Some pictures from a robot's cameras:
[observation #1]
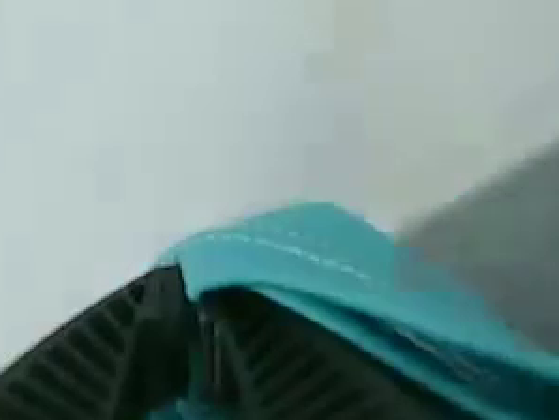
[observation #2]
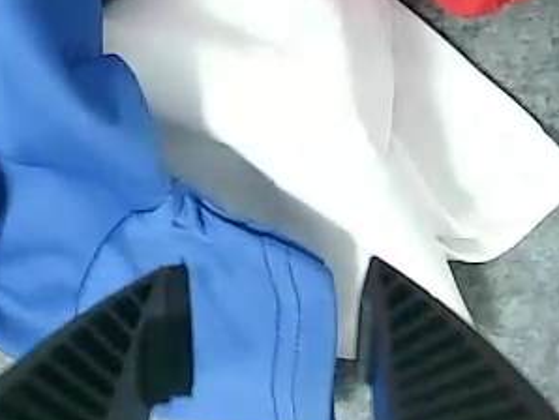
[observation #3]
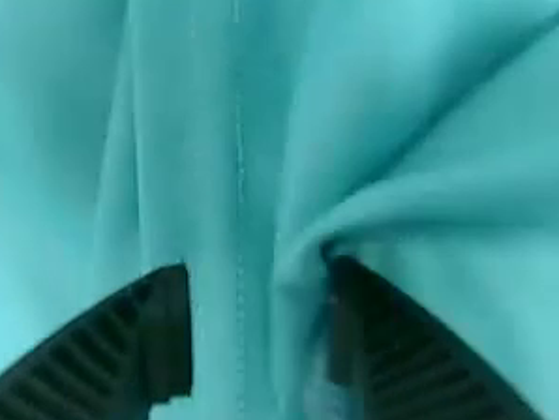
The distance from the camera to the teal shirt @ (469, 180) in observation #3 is 12.9 centimeters.
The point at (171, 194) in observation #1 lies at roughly 51.5 centimeters from the camera.
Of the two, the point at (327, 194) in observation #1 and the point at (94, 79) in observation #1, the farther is the point at (327, 194) in observation #1.
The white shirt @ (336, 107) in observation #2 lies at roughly 20.5 centimeters from the camera.
